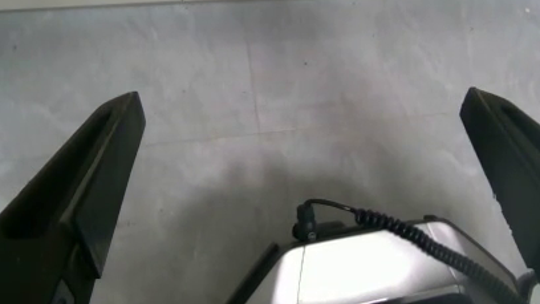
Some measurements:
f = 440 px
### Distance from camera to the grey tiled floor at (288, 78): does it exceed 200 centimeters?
no

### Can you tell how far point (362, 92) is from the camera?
Somewhere near 89.9 centimeters.

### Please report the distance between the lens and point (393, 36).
It's 92.7 centimeters away.

